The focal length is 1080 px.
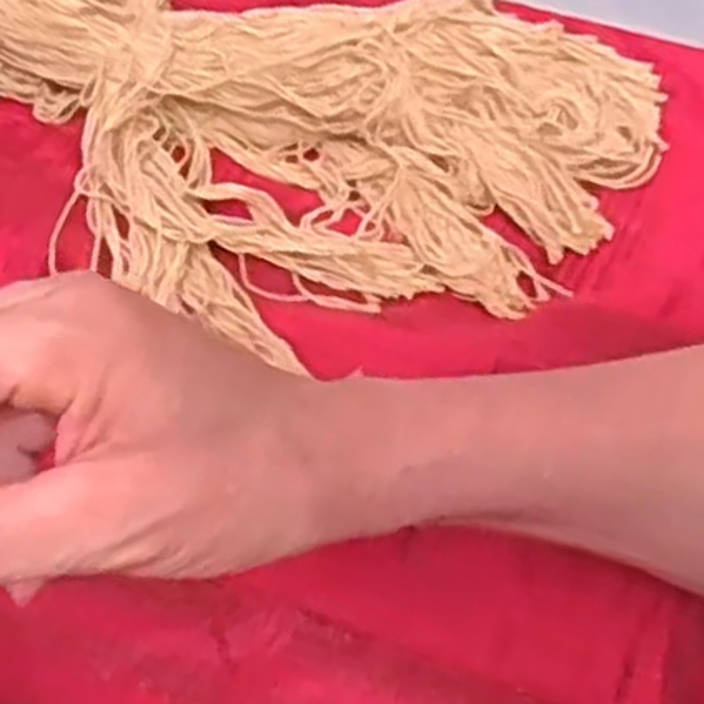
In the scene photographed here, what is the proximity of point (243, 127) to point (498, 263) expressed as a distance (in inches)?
5.84

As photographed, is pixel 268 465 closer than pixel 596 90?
Yes

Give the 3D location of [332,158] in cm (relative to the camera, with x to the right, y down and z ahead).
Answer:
(-1.0, -9.4, 52.3)

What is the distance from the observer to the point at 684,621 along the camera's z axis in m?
0.399

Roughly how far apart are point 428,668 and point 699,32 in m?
2.305

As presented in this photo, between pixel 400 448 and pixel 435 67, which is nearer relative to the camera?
pixel 400 448

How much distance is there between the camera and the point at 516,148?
509mm

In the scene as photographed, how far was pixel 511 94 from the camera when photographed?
0.518 metres

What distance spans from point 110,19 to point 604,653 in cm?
37.7

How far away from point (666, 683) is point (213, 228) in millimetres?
272

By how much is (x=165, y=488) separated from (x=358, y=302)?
0.217 metres

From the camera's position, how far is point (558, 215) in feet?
1.609

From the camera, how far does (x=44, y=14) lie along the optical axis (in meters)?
0.539

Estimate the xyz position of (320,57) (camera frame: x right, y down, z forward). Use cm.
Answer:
(-1.5, -14.3, 51.9)

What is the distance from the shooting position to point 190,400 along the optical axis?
0.924 feet

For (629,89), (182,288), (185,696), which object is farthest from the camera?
(629,89)

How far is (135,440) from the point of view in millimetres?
276

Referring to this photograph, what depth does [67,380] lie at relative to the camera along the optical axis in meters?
0.269

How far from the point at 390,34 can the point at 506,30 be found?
0.063 metres

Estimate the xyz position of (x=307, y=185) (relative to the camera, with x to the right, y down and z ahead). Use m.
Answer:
(-0.022, -0.081, 0.524)

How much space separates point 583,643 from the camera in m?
0.395

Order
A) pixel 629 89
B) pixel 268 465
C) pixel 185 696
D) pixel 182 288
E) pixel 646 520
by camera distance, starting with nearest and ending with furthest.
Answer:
pixel 268 465 → pixel 646 520 → pixel 185 696 → pixel 182 288 → pixel 629 89

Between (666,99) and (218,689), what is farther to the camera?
(666,99)
